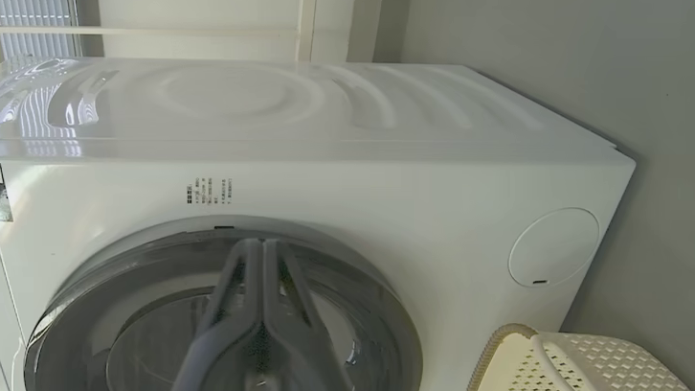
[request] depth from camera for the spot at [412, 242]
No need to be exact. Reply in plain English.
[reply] About 52cm from the camera.
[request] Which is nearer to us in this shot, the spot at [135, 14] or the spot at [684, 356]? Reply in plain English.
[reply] The spot at [684, 356] is closer.
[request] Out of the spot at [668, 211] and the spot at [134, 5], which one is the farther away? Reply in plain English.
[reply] The spot at [134, 5] is further.
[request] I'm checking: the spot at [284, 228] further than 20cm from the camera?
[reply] yep
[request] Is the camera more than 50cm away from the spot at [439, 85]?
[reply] yep
